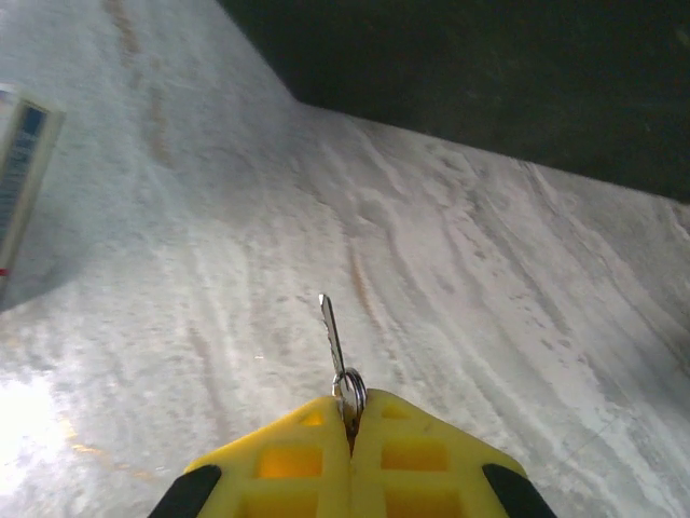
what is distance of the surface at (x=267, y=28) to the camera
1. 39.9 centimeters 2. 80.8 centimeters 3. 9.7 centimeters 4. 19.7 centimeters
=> 3
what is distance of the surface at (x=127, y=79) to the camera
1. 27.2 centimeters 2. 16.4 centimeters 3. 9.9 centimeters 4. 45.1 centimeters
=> 2
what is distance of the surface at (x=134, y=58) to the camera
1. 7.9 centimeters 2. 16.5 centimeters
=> 2
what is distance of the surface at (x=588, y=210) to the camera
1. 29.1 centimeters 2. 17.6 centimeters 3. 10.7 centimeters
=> 3
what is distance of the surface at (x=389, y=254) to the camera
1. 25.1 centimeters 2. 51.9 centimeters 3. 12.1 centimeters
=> 3
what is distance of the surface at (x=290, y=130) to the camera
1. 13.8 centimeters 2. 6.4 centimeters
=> 1
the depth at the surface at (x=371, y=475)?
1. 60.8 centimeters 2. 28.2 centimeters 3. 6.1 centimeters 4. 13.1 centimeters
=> 3
